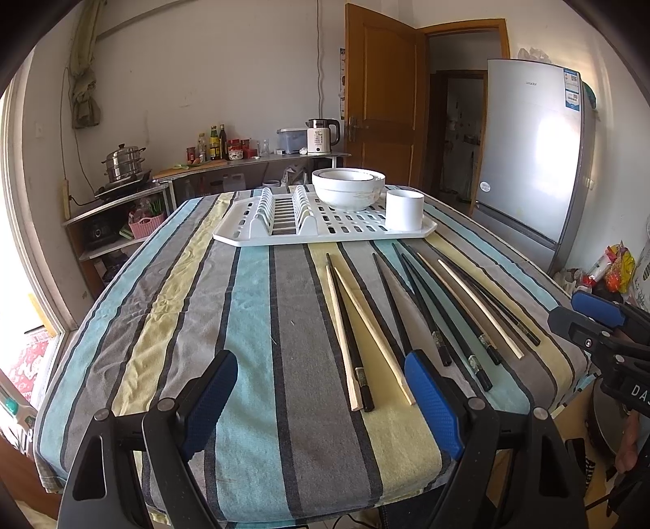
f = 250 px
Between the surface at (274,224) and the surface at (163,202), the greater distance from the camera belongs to the surface at (163,202).
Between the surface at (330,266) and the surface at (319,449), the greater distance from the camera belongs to the surface at (330,266).
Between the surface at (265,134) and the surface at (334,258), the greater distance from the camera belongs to the surface at (265,134).
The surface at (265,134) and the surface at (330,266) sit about 1.696 metres from each other.
